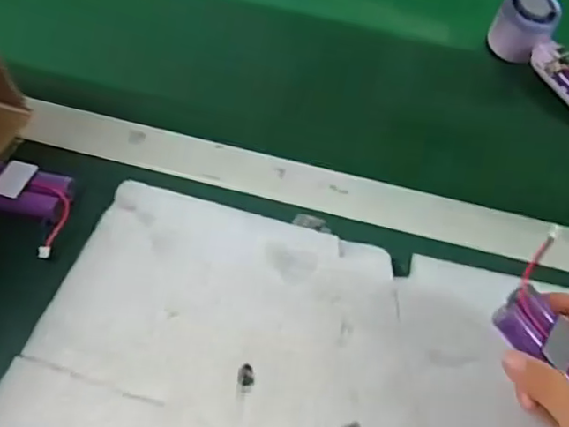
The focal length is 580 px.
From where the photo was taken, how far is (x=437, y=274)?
1.338ft

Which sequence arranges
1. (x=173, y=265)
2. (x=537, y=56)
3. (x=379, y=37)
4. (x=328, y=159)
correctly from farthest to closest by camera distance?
(x=328, y=159) → (x=379, y=37) → (x=537, y=56) → (x=173, y=265)

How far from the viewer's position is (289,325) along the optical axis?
1.295 feet

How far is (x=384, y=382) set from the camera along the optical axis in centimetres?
37.2

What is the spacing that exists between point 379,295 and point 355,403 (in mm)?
74

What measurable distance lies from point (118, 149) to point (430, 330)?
28.5 centimetres

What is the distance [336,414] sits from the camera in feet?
1.198

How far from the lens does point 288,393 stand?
0.372 meters

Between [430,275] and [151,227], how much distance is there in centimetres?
20.4

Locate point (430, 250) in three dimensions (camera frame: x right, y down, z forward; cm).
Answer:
(11.0, 2.8, 42.6)

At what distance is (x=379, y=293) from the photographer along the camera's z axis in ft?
1.321

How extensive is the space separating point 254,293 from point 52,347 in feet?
0.419

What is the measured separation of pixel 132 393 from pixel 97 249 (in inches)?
4.25

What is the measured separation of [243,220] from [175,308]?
8.0 centimetres

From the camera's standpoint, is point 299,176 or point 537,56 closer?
point 299,176

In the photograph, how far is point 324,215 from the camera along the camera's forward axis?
45.2 cm

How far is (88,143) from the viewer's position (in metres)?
0.487

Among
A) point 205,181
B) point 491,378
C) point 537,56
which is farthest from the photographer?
point 537,56

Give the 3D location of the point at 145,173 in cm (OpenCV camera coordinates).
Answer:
(-10.6, -3.2, 46.7)

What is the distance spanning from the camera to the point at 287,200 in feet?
1.512

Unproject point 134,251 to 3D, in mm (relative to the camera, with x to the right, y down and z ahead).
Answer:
(-102, 26, 421)

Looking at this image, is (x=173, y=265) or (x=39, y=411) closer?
(x=39, y=411)

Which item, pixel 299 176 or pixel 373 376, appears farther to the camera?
pixel 299 176
